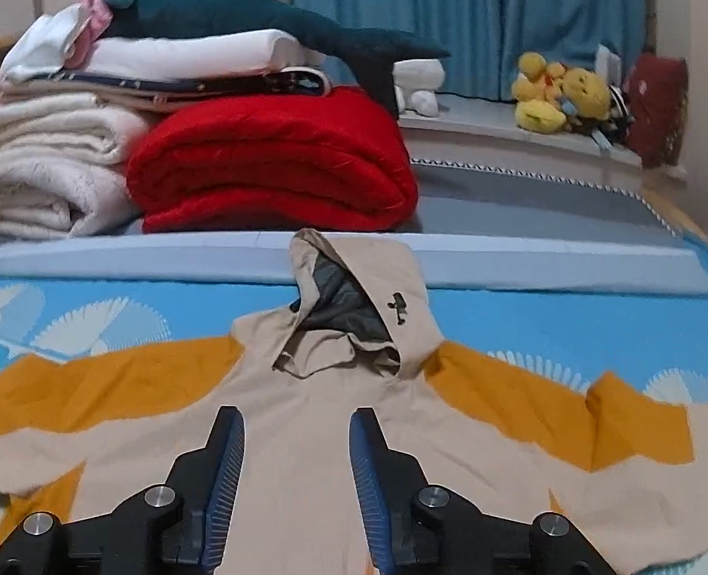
Checking: how far is the plush shark at (267, 20) from my camera right now?
(A) 364 millimeters
(B) 753 millimeters
(C) 3225 millimeters
(D) 1558 millimeters
Answer: B
Checking: how far is the red blanket at (273, 172) from my camera right now?
(A) 713 millimeters
(B) 1021 millimeters
Answer: A
Checking: how far is the beige hooded jacket at (293, 498) from my camera right now?
(A) 180 millimeters
(B) 336 millimeters
Answer: B
Checking: how far is point (549, 355) from my camera right now?
(A) 518 millimeters
(B) 1878 millimeters
(C) 986 millimeters
(D) 272 millimeters
Answer: A
Checking: how far is point (445, 113) from my camera right now?
(A) 1804 millimeters
(B) 1209 millimeters
(C) 811 millimeters
(D) 544 millimeters
Answer: B
Checking: how far is point (99, 331) from my camera right now?
(A) 962 millimeters
(B) 304 millimeters
(C) 541 millimeters
(D) 171 millimeters
Answer: C
